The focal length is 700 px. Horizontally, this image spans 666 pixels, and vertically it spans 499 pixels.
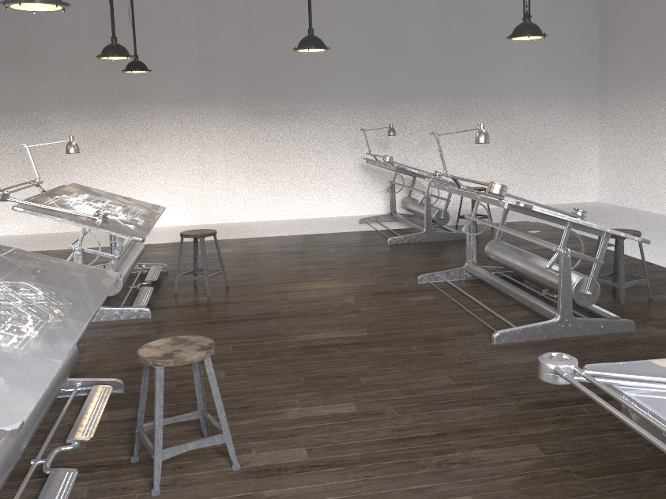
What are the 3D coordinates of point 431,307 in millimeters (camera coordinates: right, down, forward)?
(751, 440, 5327)

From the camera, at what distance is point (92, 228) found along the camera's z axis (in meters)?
5.04

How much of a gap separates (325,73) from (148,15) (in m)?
2.61

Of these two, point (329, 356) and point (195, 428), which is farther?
point (329, 356)

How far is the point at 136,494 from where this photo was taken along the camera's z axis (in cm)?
283

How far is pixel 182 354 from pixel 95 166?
306 inches

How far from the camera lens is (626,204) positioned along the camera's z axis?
10.4m

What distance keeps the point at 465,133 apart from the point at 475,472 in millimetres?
8422

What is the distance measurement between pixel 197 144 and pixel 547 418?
305 inches

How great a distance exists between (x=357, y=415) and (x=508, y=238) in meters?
5.20

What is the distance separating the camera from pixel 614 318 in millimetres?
4562

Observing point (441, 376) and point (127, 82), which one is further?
point (127, 82)

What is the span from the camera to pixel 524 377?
151 inches

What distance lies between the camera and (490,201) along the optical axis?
15.0 ft

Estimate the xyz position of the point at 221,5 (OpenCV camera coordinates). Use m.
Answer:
(-1.59, -3.46, 9.82)

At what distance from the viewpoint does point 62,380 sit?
11.0ft

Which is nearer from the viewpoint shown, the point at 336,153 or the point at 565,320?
the point at 565,320

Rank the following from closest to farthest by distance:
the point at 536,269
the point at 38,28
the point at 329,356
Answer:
1. the point at 329,356
2. the point at 536,269
3. the point at 38,28

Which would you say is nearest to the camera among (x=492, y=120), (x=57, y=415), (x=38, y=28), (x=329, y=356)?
(x=57, y=415)

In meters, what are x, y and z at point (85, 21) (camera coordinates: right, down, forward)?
(-3.41, -3.14, 9.58)

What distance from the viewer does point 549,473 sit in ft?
9.28

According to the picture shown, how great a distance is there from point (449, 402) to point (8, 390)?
6.97 ft

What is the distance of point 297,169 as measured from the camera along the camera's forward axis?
10.4 metres
